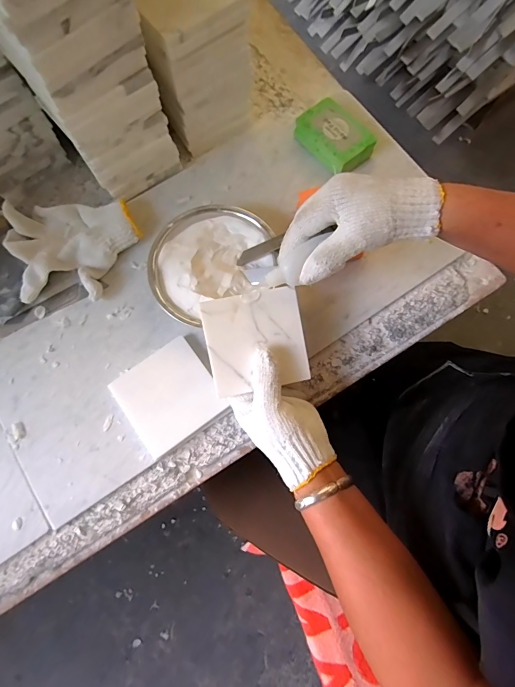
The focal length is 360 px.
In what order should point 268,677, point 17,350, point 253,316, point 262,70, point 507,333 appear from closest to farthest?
point 253,316 → point 17,350 → point 262,70 → point 268,677 → point 507,333

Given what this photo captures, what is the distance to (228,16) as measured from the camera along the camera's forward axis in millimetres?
365

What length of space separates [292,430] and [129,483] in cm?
19.7

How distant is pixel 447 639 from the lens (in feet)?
0.922

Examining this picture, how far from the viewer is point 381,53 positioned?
1.387 meters

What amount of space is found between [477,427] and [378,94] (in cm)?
160.5

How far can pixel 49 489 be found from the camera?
0.395 metres

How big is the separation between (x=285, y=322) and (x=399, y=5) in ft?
4.917

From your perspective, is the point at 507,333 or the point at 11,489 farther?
the point at 507,333

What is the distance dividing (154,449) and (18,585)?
19.9 cm

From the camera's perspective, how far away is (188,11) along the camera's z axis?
1.201 ft

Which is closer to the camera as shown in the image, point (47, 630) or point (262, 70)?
point (262, 70)

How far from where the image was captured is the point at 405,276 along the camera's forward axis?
45.5 cm

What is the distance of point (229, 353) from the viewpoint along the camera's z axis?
37.3 centimetres

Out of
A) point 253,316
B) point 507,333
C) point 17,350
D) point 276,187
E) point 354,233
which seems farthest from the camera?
point 507,333

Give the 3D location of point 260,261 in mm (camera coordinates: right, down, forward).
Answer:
(4, -97, 429)

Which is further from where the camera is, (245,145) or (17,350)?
(245,145)

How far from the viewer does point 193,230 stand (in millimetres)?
435

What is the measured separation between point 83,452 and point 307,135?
482mm

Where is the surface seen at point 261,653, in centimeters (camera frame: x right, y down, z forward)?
(1.0, 90.8, 106.5)

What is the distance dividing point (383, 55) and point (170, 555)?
75.77 inches

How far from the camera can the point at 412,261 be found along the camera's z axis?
0.457 meters

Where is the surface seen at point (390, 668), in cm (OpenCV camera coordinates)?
(10.3, 25.0, 28.0)
